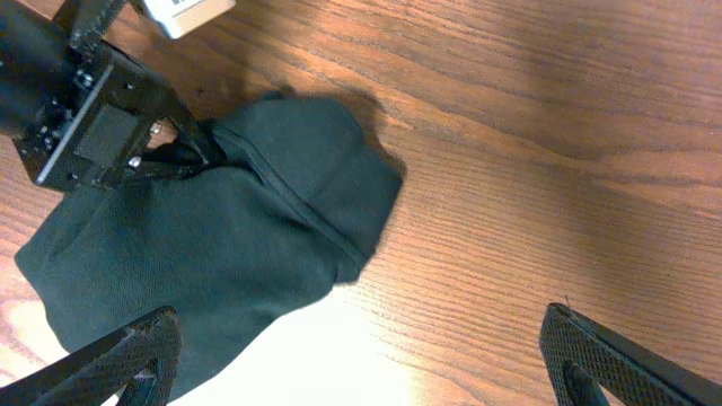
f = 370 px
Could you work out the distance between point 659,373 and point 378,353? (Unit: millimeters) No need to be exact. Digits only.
223
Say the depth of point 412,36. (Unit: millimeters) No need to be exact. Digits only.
278
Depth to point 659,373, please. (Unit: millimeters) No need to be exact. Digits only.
63
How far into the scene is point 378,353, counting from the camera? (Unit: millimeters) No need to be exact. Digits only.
268
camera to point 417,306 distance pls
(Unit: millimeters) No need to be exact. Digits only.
269
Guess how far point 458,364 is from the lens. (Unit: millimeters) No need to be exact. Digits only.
267
